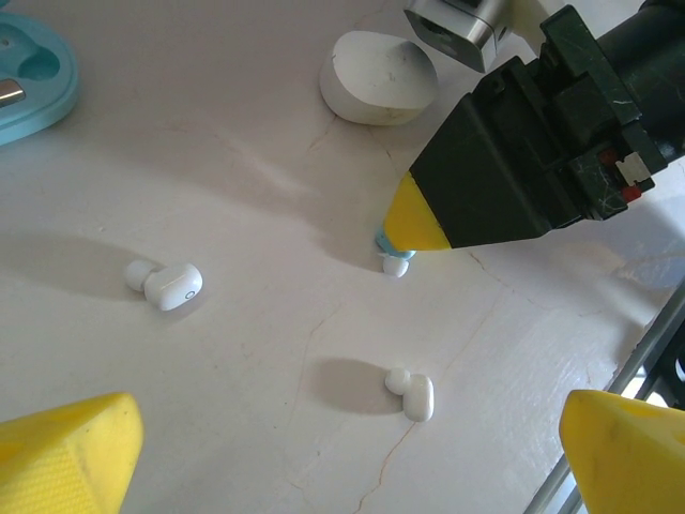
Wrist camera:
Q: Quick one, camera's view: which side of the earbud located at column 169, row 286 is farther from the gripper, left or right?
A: Left.
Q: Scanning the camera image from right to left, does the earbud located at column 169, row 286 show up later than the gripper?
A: Yes.
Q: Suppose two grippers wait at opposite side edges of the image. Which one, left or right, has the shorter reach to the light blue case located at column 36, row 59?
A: Left.
